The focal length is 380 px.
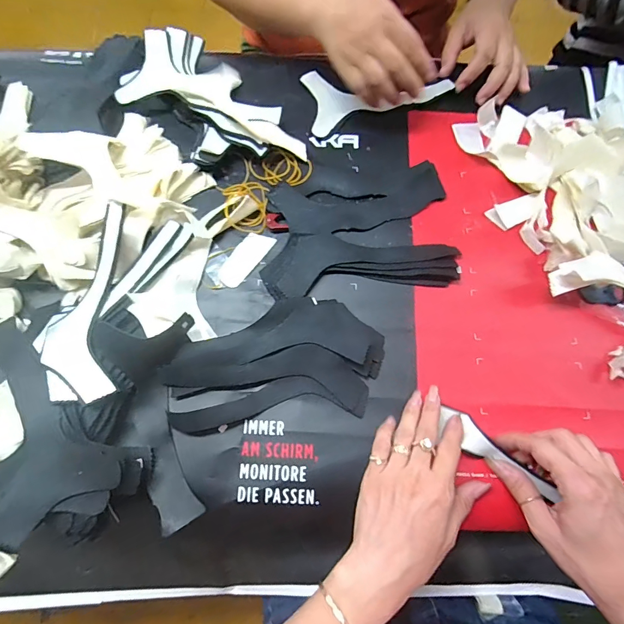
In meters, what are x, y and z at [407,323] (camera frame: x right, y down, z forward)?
(0.094, 0.012, 0.377)

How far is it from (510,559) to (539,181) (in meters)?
0.400

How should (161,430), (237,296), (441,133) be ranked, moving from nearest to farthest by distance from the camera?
(161,430) < (237,296) < (441,133)

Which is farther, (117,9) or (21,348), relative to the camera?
(117,9)

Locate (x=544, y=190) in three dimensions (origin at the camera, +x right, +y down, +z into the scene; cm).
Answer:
(25.2, -13.2, 41.6)

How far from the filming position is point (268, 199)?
40.7 cm

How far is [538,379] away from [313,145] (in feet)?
1.123

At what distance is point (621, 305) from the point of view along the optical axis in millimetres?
383

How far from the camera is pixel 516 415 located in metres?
0.356

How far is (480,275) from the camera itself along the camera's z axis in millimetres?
397

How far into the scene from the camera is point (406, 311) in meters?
0.381

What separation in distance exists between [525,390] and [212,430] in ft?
0.973

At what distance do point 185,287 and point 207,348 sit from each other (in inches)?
2.69

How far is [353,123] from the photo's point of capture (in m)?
0.450

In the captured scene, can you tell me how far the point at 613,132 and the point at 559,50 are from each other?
0.464 m

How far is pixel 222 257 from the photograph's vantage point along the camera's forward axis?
393 millimetres

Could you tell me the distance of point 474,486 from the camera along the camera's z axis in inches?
12.79

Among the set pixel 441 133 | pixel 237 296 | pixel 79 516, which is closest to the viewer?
pixel 79 516

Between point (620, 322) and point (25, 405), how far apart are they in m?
0.550

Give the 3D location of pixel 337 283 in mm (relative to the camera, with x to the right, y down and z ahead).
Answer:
(26, -29, 388)

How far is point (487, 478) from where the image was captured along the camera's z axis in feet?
1.109

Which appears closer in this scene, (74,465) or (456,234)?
(74,465)

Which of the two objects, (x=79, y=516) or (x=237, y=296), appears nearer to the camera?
(x=79, y=516)
